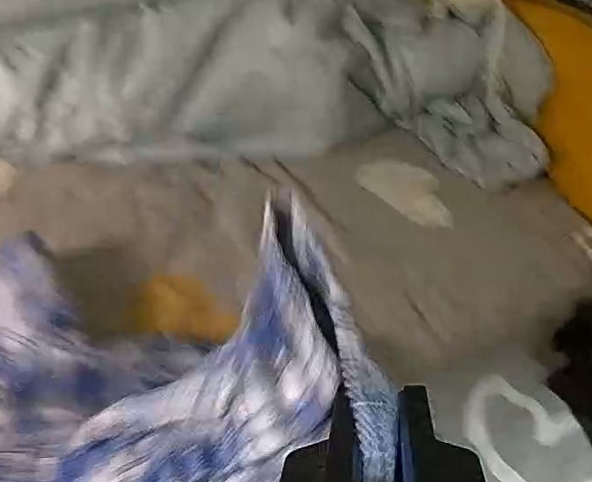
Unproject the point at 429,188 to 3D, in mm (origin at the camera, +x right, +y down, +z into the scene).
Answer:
(157, -63, 630)

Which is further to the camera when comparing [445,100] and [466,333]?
[445,100]

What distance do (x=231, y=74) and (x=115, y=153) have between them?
5.67 inches

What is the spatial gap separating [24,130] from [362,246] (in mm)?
336

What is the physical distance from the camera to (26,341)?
29.7cm

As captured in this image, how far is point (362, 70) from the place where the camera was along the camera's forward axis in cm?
65.1

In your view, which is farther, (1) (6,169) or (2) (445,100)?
(2) (445,100)

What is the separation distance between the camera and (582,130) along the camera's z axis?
69.4 centimetres

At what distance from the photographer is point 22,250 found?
0.33 meters

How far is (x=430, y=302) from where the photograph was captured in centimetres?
44.8

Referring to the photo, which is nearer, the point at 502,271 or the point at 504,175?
the point at 502,271

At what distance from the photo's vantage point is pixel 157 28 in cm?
51.8

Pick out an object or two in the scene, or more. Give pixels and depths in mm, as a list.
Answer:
- grey bed sheet (452, 284): 478 mm

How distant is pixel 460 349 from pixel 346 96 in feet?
1.12

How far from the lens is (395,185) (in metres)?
0.62

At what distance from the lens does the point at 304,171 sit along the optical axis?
593 millimetres

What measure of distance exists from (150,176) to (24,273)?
0.21 meters

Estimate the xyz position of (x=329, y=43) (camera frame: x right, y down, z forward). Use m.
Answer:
(0.033, -0.226, 0.595)
